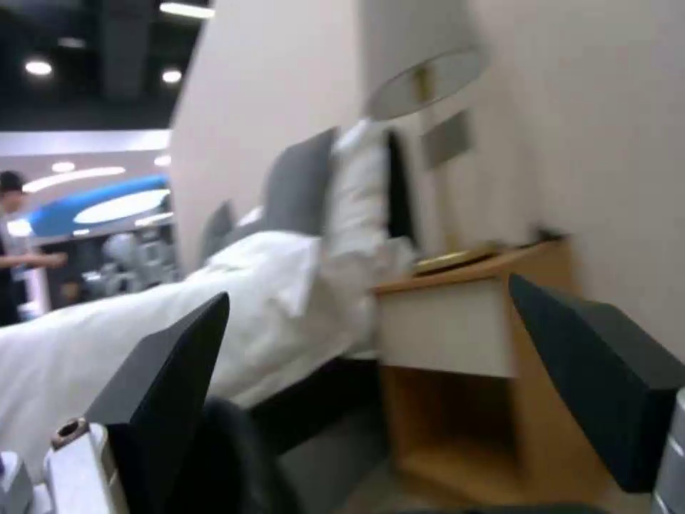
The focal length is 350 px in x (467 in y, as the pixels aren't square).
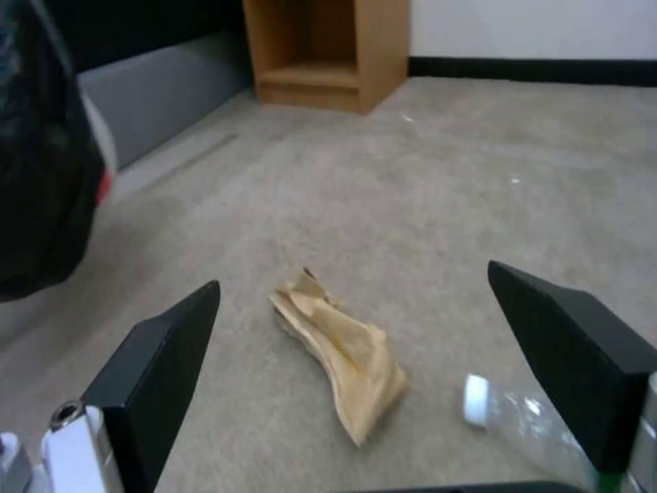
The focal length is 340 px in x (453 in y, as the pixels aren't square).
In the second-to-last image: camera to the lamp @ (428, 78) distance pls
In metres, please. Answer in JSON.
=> {"estimate_m": 0.873}
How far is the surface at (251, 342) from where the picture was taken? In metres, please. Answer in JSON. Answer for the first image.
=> {"estimate_m": 0.782}
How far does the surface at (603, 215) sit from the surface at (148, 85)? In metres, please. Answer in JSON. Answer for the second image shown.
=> {"estimate_m": 1.004}
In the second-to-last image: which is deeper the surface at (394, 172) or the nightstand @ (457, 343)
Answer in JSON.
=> {"estimate": "surface at (394, 172)"}
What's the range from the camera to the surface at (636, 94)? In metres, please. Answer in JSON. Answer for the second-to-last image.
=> {"estimate_m": 0.709}
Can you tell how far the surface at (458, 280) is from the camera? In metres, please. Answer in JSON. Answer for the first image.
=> {"estimate_m": 0.712}
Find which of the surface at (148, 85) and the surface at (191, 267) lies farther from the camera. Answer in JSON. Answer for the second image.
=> {"estimate": "surface at (148, 85)"}
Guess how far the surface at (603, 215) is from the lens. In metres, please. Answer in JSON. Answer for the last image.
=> {"estimate_m": 0.500}
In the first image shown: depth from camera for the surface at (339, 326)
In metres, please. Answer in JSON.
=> {"estimate_m": 0.875}
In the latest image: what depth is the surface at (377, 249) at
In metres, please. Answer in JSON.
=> {"estimate_m": 0.507}
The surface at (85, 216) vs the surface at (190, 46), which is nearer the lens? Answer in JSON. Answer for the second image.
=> {"estimate": "surface at (85, 216)"}
